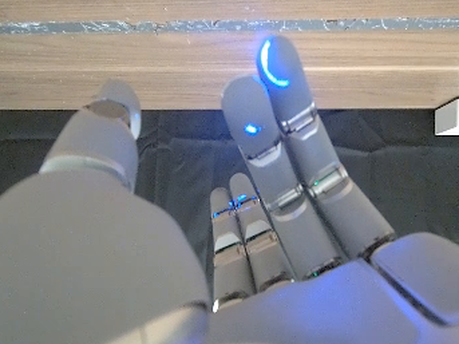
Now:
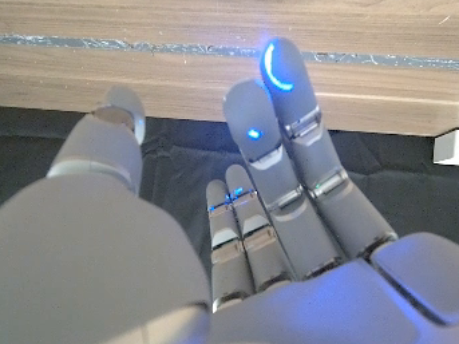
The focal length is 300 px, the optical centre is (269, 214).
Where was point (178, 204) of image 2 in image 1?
[179, 197]
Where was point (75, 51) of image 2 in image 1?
[73, 37]
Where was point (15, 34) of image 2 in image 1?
[9, 21]
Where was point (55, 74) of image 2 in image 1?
[50, 67]
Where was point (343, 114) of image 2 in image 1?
[346, 90]
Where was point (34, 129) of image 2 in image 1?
[26, 131]
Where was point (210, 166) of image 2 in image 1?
[211, 155]
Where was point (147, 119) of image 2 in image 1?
[143, 113]
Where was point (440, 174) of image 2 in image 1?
[444, 145]
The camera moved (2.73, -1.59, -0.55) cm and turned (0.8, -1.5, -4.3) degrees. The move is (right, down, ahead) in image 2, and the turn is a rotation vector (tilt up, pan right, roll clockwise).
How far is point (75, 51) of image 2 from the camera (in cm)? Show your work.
Match in image 1: (73, 37)
Lens distortion: small, but non-square pixels can throw off triangulation
Depth by eye ≈ 32.2 cm
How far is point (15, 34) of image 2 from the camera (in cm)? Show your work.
Match in image 1: (9, 21)
Lens distortion: small, but non-square pixels can throw off triangulation
Depth by eye ≈ 29.4 cm
